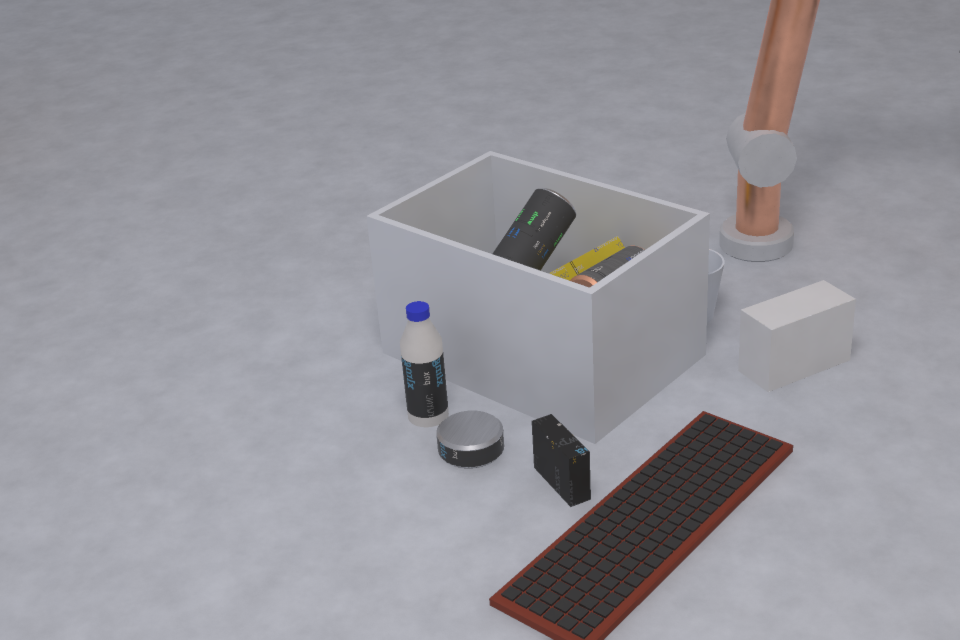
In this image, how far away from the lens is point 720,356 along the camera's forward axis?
1834 mm

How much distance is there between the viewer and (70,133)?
2718 millimetres

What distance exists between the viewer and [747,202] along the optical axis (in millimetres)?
2039

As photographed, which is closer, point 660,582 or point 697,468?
point 660,582

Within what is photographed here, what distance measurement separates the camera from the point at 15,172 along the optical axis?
100.76 inches

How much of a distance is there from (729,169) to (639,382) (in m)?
0.77

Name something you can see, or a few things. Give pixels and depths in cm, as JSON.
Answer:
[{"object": "can", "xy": [537, 229], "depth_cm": 173.0}, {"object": "keyboard", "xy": [640, 531], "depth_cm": 149.9}]

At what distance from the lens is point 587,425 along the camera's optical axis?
1670mm

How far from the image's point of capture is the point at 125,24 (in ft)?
10.97

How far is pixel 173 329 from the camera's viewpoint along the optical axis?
2.00m

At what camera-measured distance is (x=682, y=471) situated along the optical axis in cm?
158.9

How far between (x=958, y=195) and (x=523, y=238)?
90.0 centimetres

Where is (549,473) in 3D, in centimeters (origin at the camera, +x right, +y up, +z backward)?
(8.5, -18.7, -159.9)

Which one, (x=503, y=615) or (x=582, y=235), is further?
(x=582, y=235)

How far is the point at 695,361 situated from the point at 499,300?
0.32 meters

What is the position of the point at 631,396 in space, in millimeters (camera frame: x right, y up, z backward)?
(197, -100, -1712)

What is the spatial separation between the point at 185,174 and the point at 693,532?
1385 mm

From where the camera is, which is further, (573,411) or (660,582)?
(573,411)
